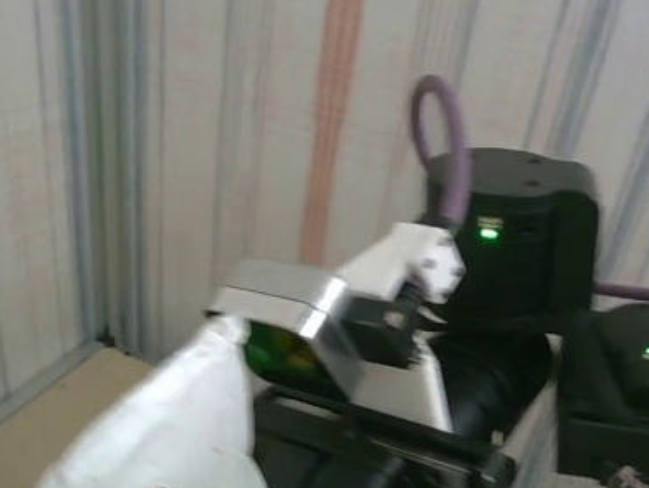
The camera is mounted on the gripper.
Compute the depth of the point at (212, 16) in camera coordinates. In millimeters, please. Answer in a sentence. Looking through the camera, the point at (212, 16) is about 692 millimeters away.
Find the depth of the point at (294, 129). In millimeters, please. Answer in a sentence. Along the camera's viewing axis, the point at (294, 129) is 704 millimeters out.
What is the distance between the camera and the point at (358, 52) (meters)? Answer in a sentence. From the lens, the point at (358, 52) is about 0.648 meters away.
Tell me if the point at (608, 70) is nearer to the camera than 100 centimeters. Yes
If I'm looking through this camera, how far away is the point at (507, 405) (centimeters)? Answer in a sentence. The distance from the camera to the point at (507, 405) is 26.9 centimeters.
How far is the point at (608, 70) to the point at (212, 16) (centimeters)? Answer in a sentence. The actual distance between the point at (608, 70) and the point at (212, 16) is close to 38.0 centimeters.
